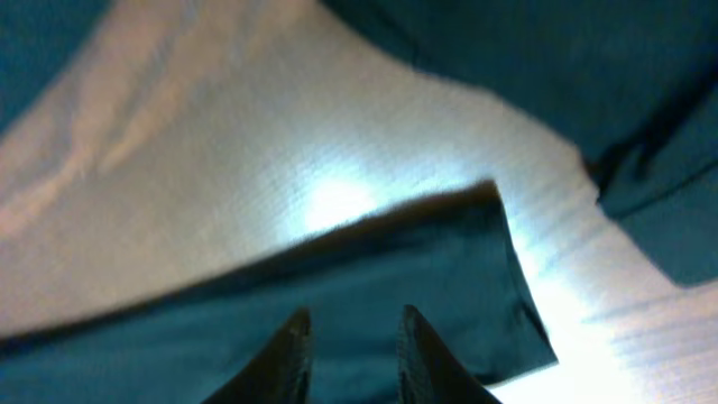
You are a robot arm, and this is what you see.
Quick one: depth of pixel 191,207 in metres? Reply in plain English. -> The z-distance from the camera to pixel 191,207 is 0.19 m.
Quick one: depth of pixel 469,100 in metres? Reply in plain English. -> The z-distance from the camera to pixel 469,100 is 0.15 m.
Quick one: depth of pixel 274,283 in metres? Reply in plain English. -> The z-distance from the camera to pixel 274,283 is 0.21 m.
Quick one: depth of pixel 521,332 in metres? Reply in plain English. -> The z-distance from the camera to pixel 521,332 is 0.21 m.
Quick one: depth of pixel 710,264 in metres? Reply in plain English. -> The z-distance from the camera to pixel 710,264 is 0.16 m.
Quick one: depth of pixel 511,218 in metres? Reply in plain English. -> The z-distance from the camera to pixel 511,218 is 0.18 m.
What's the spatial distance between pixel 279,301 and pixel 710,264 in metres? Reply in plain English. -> The 3D distance between pixel 279,301 and pixel 710,264 comes to 0.21 m.
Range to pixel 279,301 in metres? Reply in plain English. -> The depth of pixel 279,301 is 0.21 m.
